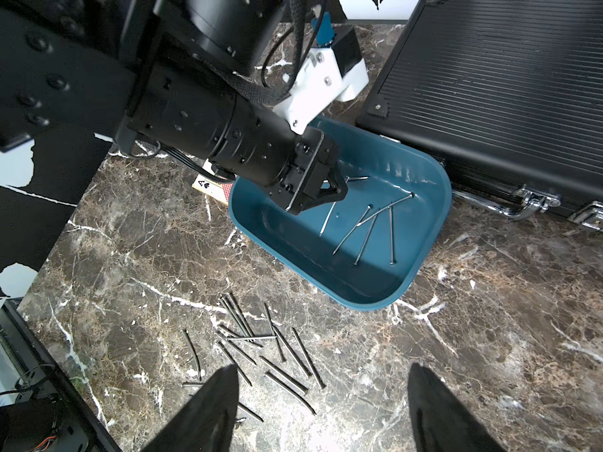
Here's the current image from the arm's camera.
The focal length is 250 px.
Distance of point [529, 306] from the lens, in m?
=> About 0.230 metres from the camera.
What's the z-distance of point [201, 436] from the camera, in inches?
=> About 2.7 inches from the camera.
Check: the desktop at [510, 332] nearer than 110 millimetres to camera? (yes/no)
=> no
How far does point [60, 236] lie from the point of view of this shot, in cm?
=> Around 57.5 centimetres.
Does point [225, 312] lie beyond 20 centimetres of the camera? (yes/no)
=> yes
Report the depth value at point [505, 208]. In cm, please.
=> It's 25.3 centimetres away.
